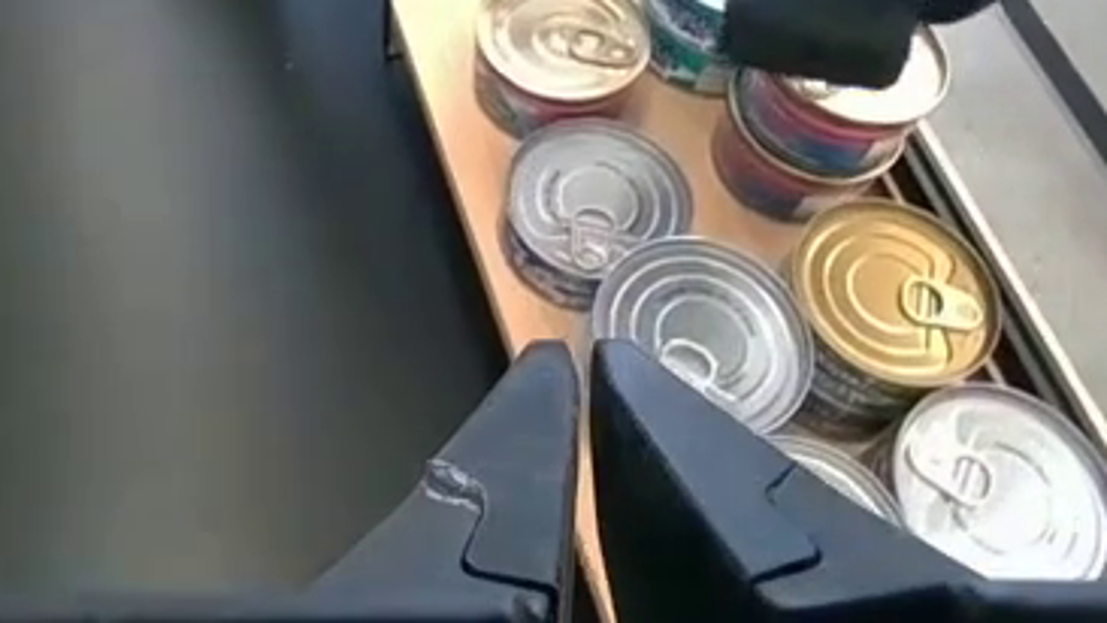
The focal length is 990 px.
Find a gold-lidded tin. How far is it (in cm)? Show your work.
Location: (890, 285)
Opposite edges: (883, 200), (905, 411)
Size in pixels = √((905 − 883)² + (411 − 200)²) = 212 px
True size ≈ 9.0 cm
Depth = focal length × true size / size in pixels = 990 × 9.0 / 212 = 42.0 cm
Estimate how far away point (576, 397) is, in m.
0.09
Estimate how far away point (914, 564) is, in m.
0.06
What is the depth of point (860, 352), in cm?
37.8
